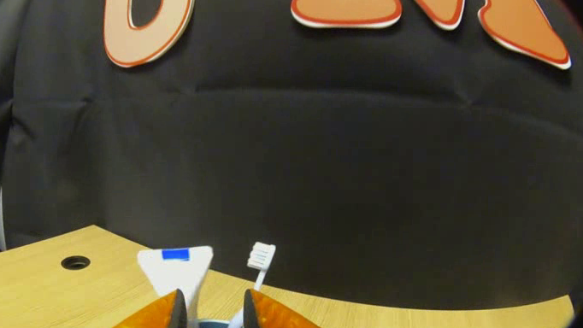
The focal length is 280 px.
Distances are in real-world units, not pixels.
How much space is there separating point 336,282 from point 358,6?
37.6cm

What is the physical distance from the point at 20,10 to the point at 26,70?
0.837 feet

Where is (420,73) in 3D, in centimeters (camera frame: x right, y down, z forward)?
(13.9, -10.2, 24.5)

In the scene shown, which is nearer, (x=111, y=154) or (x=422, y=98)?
(x=422, y=98)

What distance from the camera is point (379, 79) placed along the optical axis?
26.3cm

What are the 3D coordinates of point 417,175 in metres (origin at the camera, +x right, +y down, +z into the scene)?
(0.138, 0.012, 0.271)

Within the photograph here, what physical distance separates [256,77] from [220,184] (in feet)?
0.546

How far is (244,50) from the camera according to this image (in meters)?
0.307

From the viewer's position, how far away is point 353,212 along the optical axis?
1.006 ft

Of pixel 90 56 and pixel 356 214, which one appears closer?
pixel 356 214

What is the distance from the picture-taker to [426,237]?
28.0 cm

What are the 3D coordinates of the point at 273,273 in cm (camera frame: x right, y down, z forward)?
(-1.7, 17.8, 36.6)

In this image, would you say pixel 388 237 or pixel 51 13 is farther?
pixel 51 13

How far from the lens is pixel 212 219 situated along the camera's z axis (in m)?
0.376

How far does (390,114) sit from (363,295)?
259mm

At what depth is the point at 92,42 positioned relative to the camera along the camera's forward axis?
410 millimetres

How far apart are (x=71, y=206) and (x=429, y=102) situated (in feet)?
2.321

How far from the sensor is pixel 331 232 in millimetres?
321

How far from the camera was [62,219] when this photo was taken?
47.0 cm

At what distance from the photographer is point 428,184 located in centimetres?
26.9

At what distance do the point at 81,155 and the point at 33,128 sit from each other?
17.1cm
